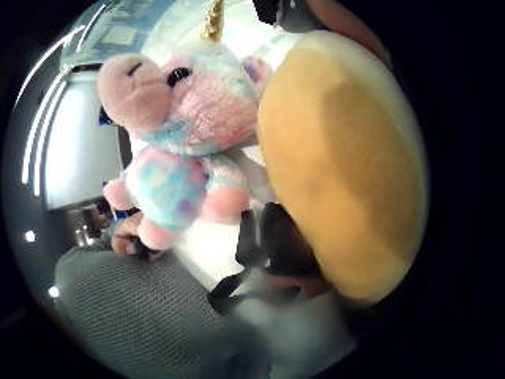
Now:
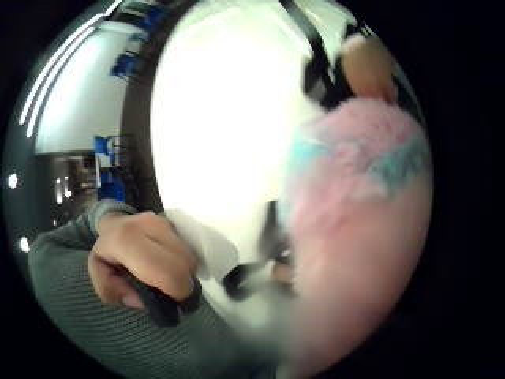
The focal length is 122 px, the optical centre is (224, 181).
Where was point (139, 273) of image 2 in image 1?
[131, 232]
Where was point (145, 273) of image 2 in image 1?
[133, 231]
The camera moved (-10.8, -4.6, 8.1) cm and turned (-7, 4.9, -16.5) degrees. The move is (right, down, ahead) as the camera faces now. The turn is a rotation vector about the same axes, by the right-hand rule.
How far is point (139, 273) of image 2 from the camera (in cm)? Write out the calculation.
Same point in image 1: (131, 232)
Lens distortion: too large to triangulate
Estimated depth ≈ 5.7 cm
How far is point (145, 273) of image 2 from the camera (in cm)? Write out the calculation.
Same point in image 1: (133, 231)
Lens distortion: too large to triangulate
Estimated depth ≈ 5.8 cm
